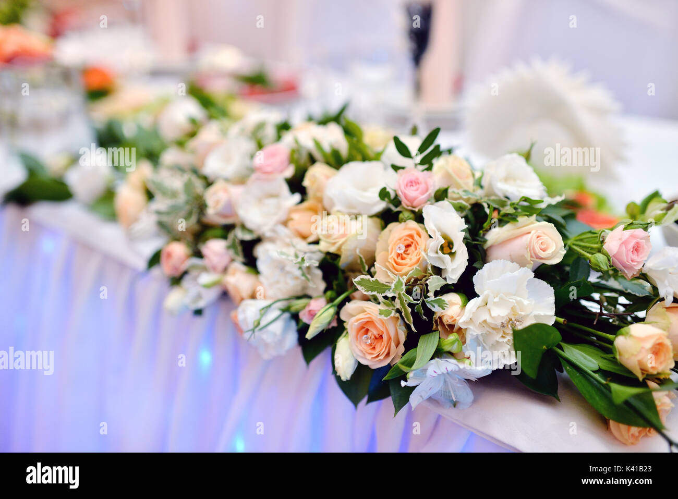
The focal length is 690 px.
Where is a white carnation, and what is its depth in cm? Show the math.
Pixel: (506, 307)
Endpoints: (468, 345), (531, 272)
Size in pixels = sqrt((531 - 468)**2 + (345 - 272)**2) = 96 px
Actual size ~ 7.0 cm
Distance = focal length * actual size / size in pixels = 690 * 7.0 / 96 = 50.3 cm
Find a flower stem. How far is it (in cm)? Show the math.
Pixel: (585, 329)
Endpoints: (555, 318), (614, 338)
Size in pixels = sqrt((614 - 555)**2 + (338 - 318)**2) = 62 px
Actual size ~ 4.5 cm
Distance = focal length * actual size / size in pixels = 690 * 4.5 / 62 = 50.1 cm
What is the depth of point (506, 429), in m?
0.504
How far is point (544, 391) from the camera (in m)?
0.513
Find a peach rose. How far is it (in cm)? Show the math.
Pixel: (525, 243)
Endpoints: (485, 243), (563, 245)
Size in pixels = sqrt((563 - 485)**2 + (245 - 243)**2) = 78 px
Actual size ~ 5.8 cm
Distance = focal length * actual size / size in pixels = 690 * 5.8 / 78 = 51.3 cm
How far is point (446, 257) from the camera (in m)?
0.514
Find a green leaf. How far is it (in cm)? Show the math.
Pixel: (601, 397)
Endpoints: (560, 361), (646, 427)
Size in pixels = sqrt((646 - 560)**2 + (427 - 361)**2) = 108 px
Actual size ~ 7.7 cm
Distance = focal length * actual size / size in pixels = 690 * 7.7 / 108 = 49.2 cm
